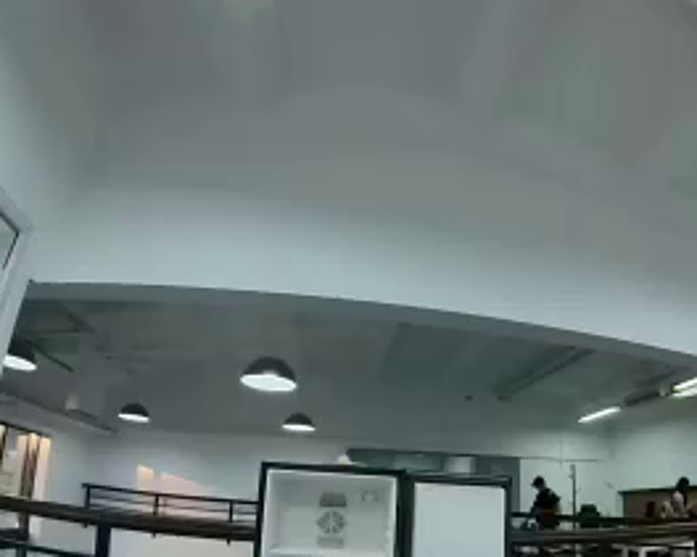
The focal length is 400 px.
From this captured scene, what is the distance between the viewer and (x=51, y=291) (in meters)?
2.119

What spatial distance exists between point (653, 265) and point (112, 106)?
384.1cm

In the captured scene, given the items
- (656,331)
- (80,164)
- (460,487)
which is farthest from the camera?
(80,164)

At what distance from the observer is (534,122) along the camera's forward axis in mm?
2745

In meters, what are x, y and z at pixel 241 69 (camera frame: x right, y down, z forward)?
(-0.695, -1.364, 2.630)

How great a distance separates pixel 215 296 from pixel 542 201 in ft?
6.801

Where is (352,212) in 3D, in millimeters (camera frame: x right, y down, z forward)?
(20, -373, 2348)

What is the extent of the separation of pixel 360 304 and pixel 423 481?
119.7cm

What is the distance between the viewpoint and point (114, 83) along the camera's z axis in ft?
8.364

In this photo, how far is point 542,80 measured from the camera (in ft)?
8.132

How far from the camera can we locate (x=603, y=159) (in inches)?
111.21

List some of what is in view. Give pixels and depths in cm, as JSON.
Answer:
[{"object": "fridge", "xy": [336, 545], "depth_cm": 106.0}]

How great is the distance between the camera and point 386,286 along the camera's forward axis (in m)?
2.099

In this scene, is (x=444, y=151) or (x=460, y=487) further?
(x=444, y=151)

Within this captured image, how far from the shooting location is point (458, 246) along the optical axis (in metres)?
2.269

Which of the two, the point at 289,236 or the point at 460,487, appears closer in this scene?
the point at 460,487

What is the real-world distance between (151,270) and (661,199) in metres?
3.576

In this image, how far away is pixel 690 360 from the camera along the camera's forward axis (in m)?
2.080
